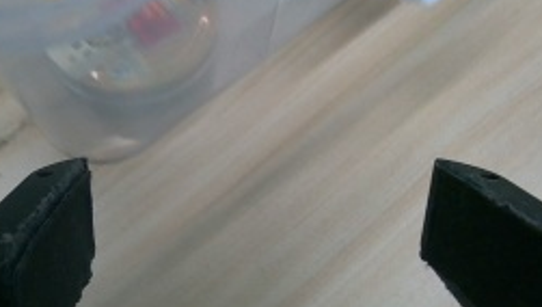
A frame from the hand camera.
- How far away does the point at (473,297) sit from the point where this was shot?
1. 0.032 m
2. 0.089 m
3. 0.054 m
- 2.
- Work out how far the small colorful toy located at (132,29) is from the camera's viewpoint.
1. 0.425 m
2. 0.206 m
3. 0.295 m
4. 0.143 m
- 2.
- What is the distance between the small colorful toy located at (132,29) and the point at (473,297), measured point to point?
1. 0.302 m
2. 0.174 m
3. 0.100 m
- 2.
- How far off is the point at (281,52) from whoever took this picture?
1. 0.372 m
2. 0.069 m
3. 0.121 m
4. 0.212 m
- 4.
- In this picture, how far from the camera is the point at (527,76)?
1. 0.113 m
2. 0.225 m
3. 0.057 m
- 2.
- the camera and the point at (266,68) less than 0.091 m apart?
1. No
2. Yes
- 1.
